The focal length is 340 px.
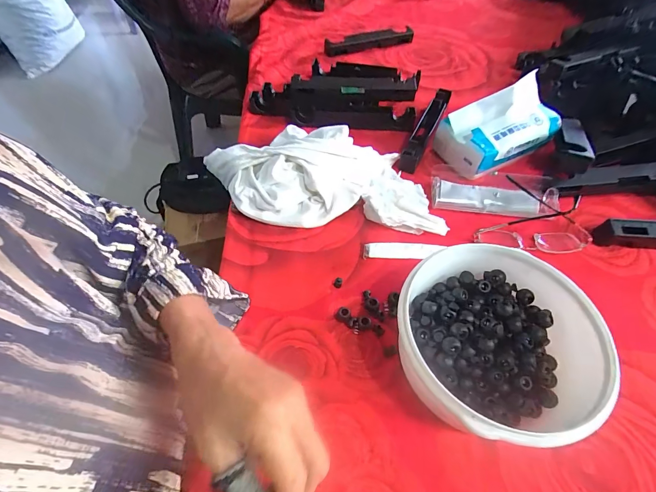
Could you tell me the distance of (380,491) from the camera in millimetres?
265

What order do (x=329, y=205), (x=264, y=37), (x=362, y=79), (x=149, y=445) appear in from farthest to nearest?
(x=264, y=37), (x=362, y=79), (x=329, y=205), (x=149, y=445)

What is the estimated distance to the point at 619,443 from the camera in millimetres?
282

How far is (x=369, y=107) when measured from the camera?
52.7 cm

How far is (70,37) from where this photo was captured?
1469 mm

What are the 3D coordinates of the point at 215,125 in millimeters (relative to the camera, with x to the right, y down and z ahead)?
(-442, -472, 1314)

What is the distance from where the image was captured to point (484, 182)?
464mm

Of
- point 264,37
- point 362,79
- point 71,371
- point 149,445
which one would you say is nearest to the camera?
point 71,371

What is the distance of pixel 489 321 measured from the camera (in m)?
0.306

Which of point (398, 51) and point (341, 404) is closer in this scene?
point (341, 404)

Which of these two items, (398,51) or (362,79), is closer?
(362,79)

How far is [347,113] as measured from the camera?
52.8cm

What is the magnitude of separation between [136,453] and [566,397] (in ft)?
1.120

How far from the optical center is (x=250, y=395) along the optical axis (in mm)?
205

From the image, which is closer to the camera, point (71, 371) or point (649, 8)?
point (71, 371)

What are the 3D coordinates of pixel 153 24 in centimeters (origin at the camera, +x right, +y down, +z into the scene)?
(-37.1, -47.3, 71.7)

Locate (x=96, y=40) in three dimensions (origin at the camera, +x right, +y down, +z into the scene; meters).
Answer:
(-1.364, -1.214, 1.980)

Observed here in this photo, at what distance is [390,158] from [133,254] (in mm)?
338

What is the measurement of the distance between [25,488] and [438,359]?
10.86 inches

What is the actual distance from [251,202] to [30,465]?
303mm

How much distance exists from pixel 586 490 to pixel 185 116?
1.131 metres

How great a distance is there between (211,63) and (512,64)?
0.637 m

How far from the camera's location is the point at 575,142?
1.413 feet
